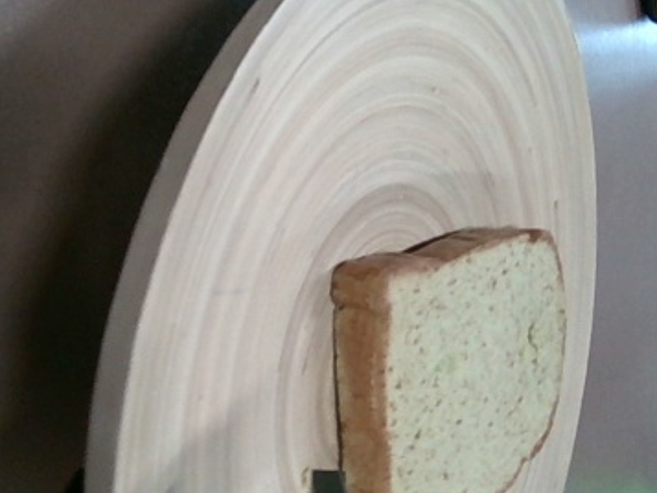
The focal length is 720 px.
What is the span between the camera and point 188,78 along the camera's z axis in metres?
0.190

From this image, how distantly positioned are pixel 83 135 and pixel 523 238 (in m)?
0.192

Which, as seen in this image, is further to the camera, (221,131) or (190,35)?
(190,35)

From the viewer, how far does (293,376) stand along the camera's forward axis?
0.700 feet

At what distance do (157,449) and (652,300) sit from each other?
63.4cm

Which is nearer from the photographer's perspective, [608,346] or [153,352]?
[153,352]

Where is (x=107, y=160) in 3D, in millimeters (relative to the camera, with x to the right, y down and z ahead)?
(-54, -21, 170)

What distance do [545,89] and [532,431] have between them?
0.146 m

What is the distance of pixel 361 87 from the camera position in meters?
0.208

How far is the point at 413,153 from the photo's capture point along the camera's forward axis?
0.252m

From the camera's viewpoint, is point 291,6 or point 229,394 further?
point 229,394

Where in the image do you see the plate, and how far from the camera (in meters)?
[267,295], 0.191 meters

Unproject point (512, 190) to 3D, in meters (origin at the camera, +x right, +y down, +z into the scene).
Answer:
(0.077, -0.024, 0.312)

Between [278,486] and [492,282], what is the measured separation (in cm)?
11.6

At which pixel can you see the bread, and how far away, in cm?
(455, 378), 26.1 cm

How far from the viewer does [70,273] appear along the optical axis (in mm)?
164

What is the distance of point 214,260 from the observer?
153 millimetres

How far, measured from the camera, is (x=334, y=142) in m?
0.205

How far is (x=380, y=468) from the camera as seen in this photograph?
0.232 m
